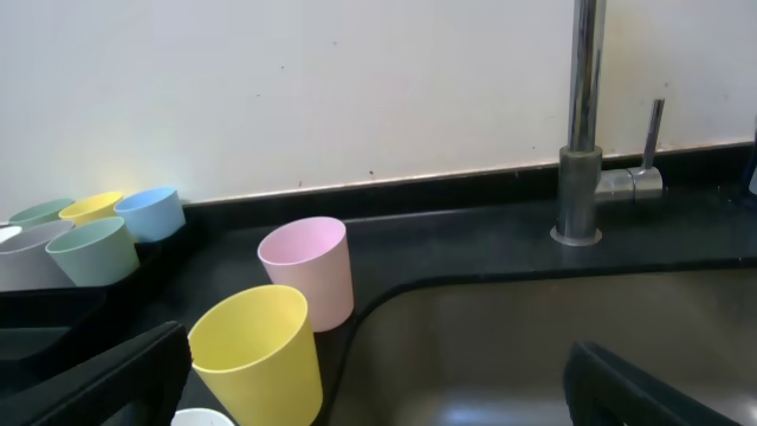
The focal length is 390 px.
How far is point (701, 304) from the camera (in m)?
0.352
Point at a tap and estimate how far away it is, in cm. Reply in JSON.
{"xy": [581, 130], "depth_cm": 35.4}
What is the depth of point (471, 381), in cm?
41.7
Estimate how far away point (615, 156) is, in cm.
45.7
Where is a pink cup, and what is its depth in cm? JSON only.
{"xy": [306, 271], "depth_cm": 30.5}
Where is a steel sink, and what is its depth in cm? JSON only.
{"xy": [544, 343], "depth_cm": 38.8}
